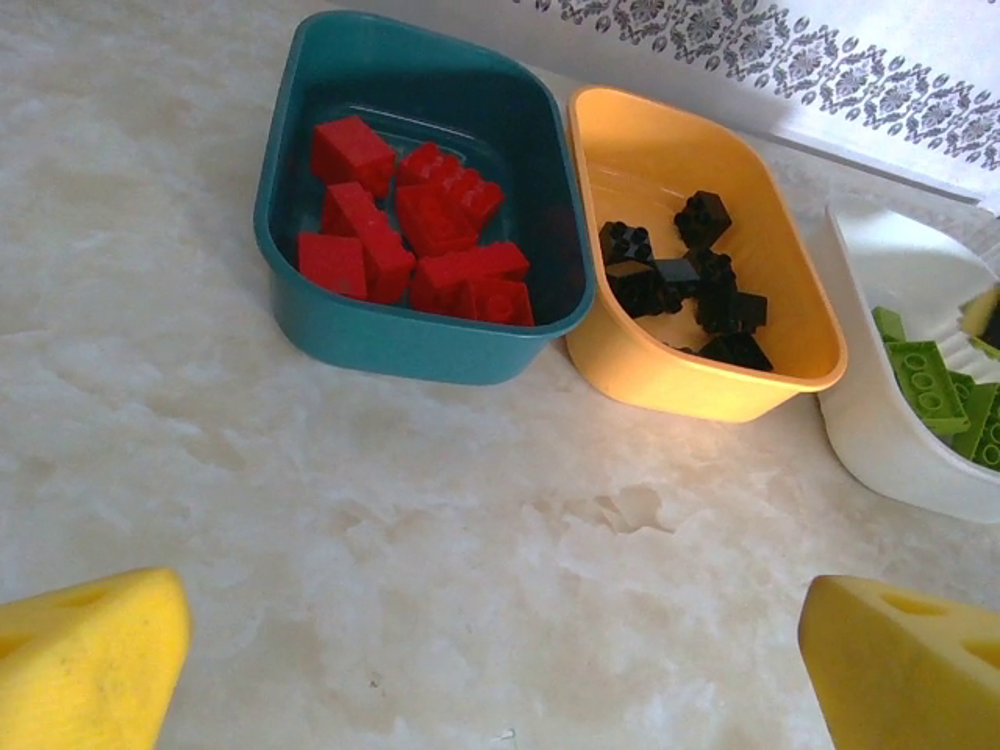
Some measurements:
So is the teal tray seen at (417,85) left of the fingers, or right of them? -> The teal tray seen at (417,85)? left.
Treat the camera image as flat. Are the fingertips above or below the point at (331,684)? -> In the camera image, the fingertips are above the point at (331,684).
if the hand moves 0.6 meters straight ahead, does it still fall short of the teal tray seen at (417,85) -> no
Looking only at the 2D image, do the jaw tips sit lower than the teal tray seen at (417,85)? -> Yes.
